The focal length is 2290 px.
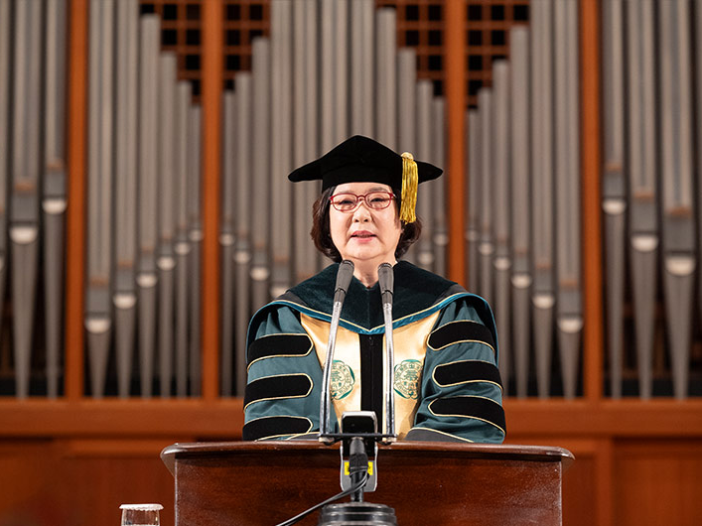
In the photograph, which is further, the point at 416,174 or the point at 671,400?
the point at 671,400

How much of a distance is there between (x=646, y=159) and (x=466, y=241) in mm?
980

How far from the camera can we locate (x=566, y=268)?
36.8 feet

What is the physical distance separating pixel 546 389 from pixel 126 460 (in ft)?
6.76

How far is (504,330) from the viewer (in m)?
11.2

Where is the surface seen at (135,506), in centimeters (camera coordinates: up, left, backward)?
(-57, 51, -539)

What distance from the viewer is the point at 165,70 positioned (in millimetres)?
11604

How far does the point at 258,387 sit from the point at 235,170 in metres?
5.06

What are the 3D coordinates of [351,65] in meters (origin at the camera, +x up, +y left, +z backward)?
(1.01, 0.00, -11.73)

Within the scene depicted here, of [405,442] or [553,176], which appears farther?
[553,176]

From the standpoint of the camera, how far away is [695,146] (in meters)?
11.5

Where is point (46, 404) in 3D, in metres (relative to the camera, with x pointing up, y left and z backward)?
(-0.69, 1.48, -11.12)

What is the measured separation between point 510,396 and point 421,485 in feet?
21.2

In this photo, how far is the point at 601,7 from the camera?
11.7 m

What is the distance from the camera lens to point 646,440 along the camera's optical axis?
11145mm

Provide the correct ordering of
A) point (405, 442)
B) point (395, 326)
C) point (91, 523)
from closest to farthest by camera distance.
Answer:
1. point (405, 442)
2. point (395, 326)
3. point (91, 523)

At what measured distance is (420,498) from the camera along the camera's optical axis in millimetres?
4804

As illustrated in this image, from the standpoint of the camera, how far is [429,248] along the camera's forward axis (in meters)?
11.4

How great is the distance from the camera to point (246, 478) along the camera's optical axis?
189 inches

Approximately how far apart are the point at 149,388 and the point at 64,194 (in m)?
1.08

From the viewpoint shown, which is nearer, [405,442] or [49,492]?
[405,442]

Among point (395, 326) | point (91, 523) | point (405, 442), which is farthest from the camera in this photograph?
point (91, 523)

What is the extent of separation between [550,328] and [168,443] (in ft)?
6.37
